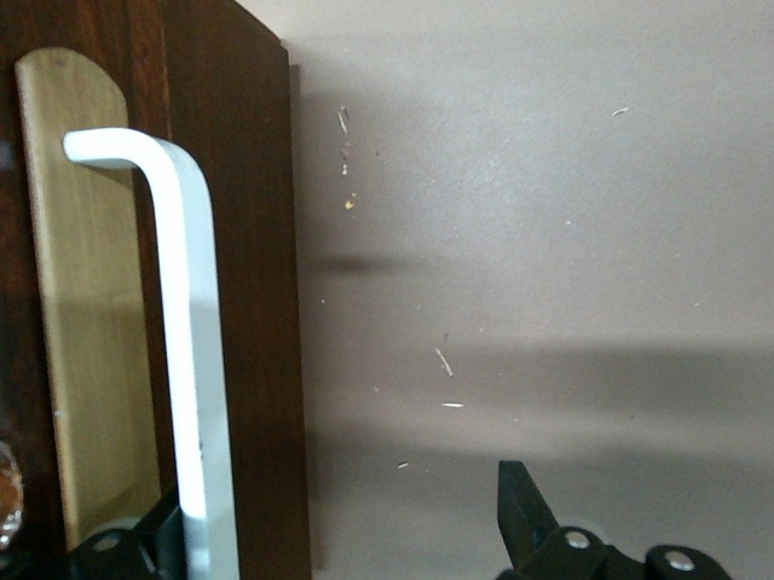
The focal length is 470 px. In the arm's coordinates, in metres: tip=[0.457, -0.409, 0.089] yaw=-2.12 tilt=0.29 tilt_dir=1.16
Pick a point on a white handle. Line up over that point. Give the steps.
White handle: at (173, 174)
Spot straight below the gripper: (422, 386)
Error right in the picture ≈ -0.027 m
Error up in the picture ≈ 0.098 m
Picture right, in the arm's axes = (cos(yaw), sin(yaw)) = (cos(-2.12), sin(-2.12)) = (-0.522, -0.853)
Picture up, in the arm's axes = (-sin(yaw), cos(yaw)) = (0.853, -0.522)
Move = error right · picture right + error up · picture up = -0.027 · (-0.522, -0.853) + 0.098 · (0.853, -0.522) = (0.098, -0.028) m
Target = tip + move = (0.457, -0.409) + (0.098, -0.028) = (0.555, -0.437) m
Length of the move = √(0.098² + (-0.028)²) = 0.102 m
Lined up to begin with (within 0.02 m)? 0.102 ≥ 0.02, so no
